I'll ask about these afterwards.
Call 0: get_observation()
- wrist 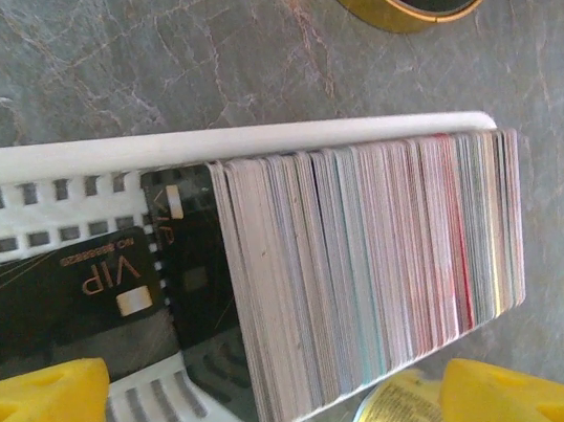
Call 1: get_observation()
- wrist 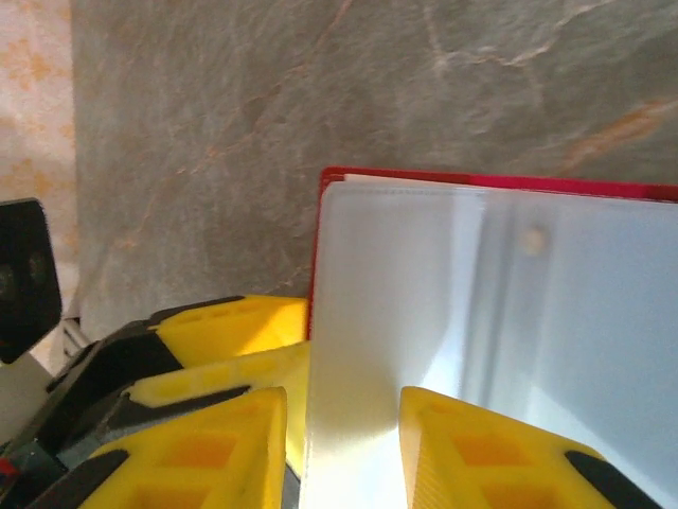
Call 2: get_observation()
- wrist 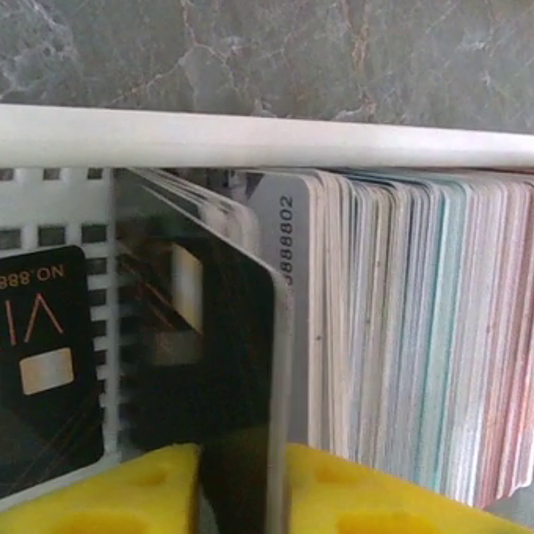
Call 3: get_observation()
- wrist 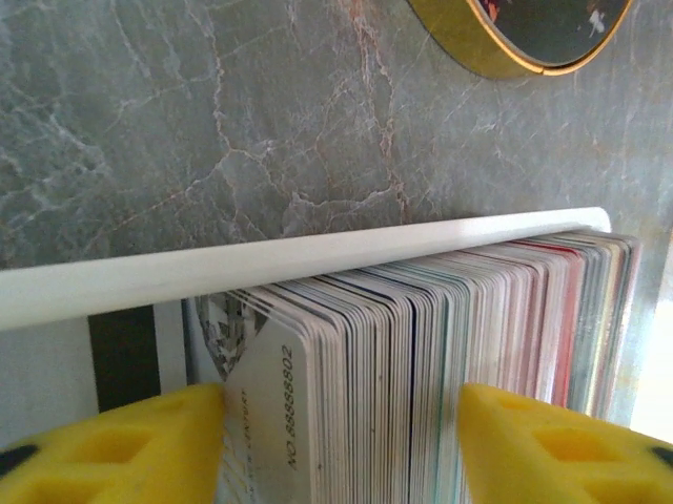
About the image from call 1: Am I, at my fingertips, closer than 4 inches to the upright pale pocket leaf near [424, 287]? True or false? true
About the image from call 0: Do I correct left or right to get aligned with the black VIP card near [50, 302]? left
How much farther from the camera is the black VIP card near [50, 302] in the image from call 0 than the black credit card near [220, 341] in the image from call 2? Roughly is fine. 2 inches
